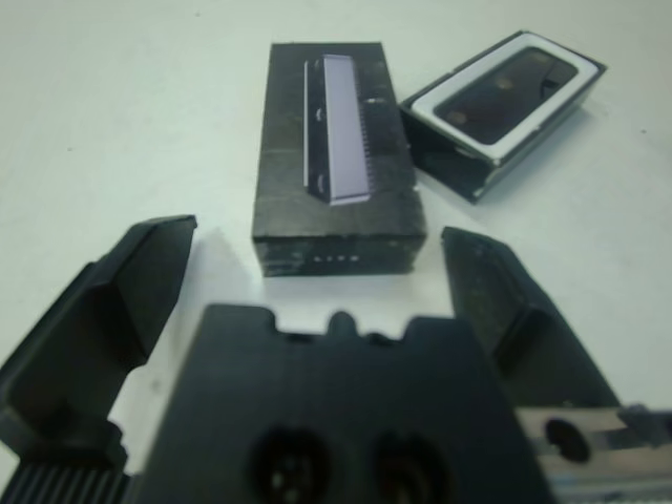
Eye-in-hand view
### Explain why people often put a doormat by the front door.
It lets people wipe dirt and water off their shoes before they come inside.

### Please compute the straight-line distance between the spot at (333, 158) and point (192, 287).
Around 0.068 m

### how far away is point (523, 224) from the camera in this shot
Around 0.126 m

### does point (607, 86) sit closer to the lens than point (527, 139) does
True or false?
False

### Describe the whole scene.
Two small dark boxes with pictures printed on them sit on a plain white surface. A black two-fingered gripper fills the lower part of the view, with its fingers on either side of the nearer box. The second box lies at an angle to the right.

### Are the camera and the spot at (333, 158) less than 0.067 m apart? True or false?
False

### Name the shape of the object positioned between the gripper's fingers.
A rectangular box

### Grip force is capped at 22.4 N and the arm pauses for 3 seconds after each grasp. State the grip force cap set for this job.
22.4 N

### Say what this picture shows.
A black gripper is reaching toward a small dark box on a white surface, with another small box beside it.

